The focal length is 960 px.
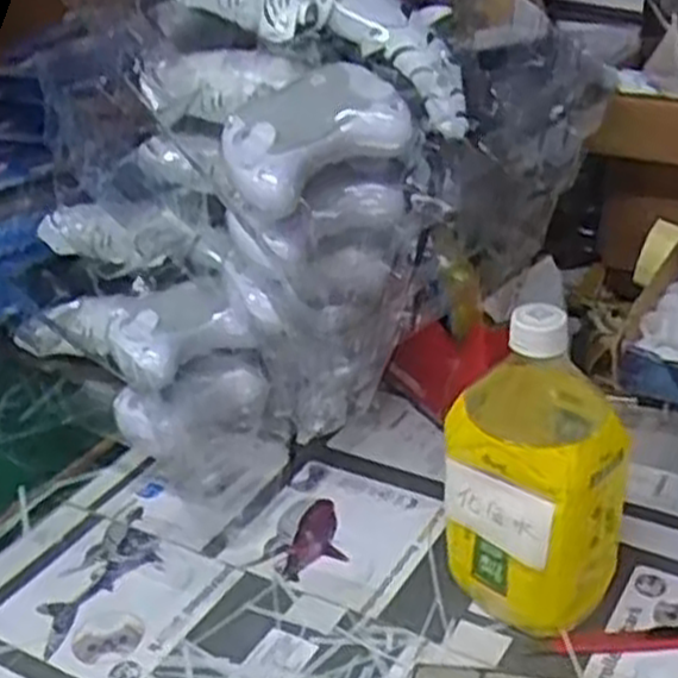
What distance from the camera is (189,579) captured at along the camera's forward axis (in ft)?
2.115

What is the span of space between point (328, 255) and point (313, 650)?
0.241 m

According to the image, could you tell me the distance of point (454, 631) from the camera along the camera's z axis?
0.583 m

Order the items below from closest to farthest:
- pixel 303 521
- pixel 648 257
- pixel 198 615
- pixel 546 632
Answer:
pixel 546 632, pixel 198 615, pixel 303 521, pixel 648 257

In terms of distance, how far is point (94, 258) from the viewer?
78.0 cm

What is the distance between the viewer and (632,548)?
626 millimetres

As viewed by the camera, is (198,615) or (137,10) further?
(137,10)

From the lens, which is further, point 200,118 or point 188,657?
point 200,118

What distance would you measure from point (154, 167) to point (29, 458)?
259 millimetres

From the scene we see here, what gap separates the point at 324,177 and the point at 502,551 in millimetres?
253

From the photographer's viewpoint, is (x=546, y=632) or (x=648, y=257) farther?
(x=648, y=257)

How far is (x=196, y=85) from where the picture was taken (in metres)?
0.698

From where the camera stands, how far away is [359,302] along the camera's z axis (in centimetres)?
59.9

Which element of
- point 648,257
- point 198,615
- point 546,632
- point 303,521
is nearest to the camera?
point 546,632

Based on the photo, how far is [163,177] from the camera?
741mm

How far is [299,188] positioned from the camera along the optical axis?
554mm

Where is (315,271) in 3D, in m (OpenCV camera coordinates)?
(-0.014, -0.041, 0.583)

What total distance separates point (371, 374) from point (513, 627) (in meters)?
0.184

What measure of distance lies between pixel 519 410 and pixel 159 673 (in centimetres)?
27.0

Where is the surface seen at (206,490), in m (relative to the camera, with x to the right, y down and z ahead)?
(-0.090, 0.104, 0.657)

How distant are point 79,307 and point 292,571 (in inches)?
11.56

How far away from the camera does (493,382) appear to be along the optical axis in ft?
1.900

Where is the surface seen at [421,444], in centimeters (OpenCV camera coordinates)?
(6.5, 8.3, 74.7)
